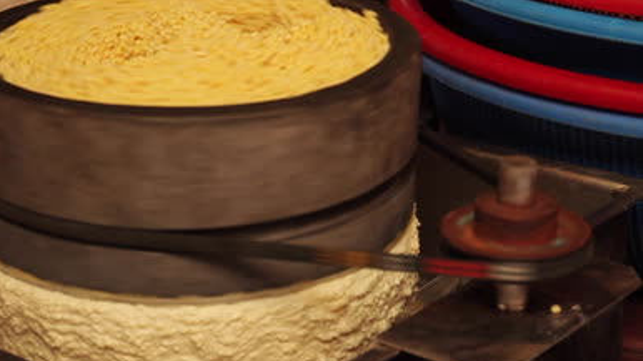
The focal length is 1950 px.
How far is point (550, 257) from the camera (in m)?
1.675
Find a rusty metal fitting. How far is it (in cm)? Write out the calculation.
Position in the image: (515, 220)
Endpoints: (443, 218), (585, 222)
Size in pixels = sqrt((585 - 443)^2 + (222 - 218)^2) = 142 px
Actual size ≈ 12.3 cm
Depth = focal length * actual size / size in pixels = 1950 * 12.3 / 142 = 168.9 cm
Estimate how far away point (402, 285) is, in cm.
189.4
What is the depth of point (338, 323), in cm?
182.9
